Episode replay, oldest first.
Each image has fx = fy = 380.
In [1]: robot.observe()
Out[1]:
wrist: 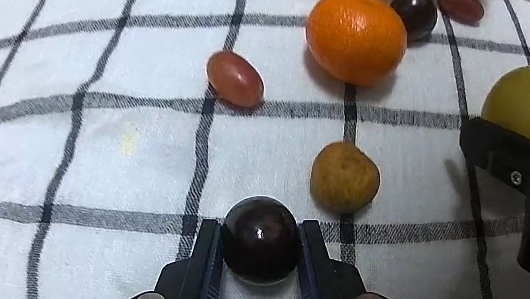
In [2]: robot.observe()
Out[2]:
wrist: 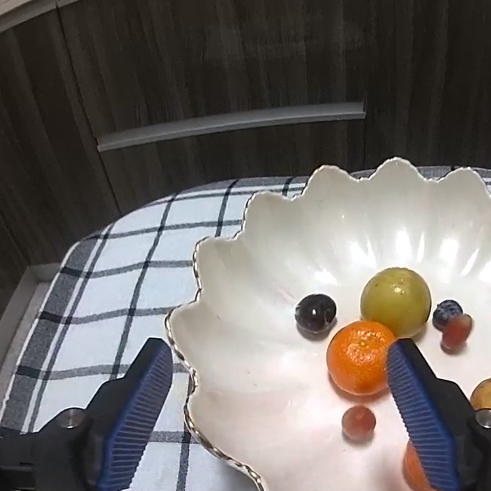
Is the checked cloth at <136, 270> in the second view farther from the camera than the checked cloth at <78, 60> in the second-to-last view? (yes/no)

Yes

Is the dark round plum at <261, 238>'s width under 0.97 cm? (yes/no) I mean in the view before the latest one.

No

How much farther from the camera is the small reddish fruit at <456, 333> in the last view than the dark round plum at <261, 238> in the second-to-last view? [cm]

11.2 cm

